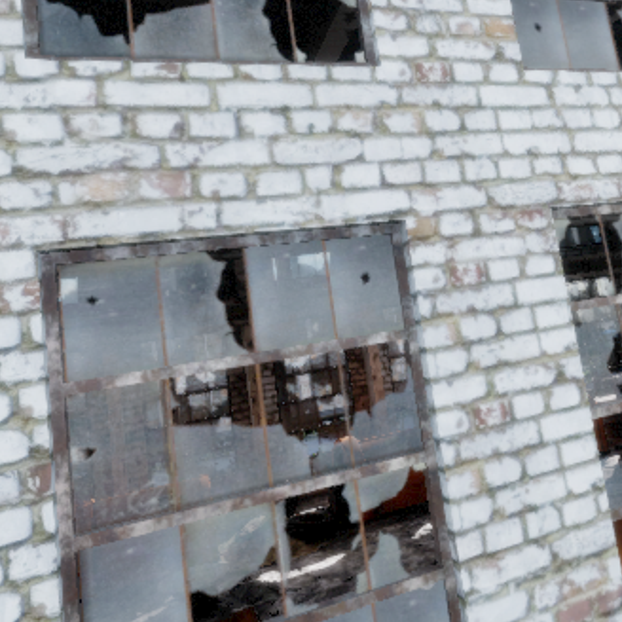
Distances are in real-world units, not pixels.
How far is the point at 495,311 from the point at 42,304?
3712mm

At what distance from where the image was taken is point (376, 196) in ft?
17.5

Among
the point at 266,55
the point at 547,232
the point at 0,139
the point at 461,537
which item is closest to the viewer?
the point at 0,139

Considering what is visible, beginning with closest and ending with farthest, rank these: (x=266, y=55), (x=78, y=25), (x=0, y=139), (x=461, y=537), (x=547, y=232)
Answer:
(x=0, y=139)
(x=461, y=537)
(x=547, y=232)
(x=78, y=25)
(x=266, y=55)

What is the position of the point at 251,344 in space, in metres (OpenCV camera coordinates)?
(-1.92, 1.03, 22.38)

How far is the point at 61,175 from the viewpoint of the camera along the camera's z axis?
482 cm

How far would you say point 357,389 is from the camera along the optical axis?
2411 cm

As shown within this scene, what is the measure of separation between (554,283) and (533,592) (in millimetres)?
2743

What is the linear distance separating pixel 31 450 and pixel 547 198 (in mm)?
4824

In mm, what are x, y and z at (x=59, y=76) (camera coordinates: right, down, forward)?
(-1902, -1837, 4865)

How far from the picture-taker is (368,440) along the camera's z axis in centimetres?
2019

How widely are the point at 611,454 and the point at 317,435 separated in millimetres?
22560

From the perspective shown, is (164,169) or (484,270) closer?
(164,169)

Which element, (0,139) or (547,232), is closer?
(0,139)

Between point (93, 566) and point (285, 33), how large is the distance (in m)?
14.3

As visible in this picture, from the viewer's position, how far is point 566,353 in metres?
5.64

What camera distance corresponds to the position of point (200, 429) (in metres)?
41.9

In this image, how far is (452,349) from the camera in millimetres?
5389

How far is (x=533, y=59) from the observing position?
35.7ft

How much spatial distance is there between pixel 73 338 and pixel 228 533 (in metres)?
7.98

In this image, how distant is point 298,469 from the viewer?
23.4m

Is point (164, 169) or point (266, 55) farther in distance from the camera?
point (266, 55)

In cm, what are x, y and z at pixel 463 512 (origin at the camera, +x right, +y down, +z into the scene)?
(134, 170, 530)
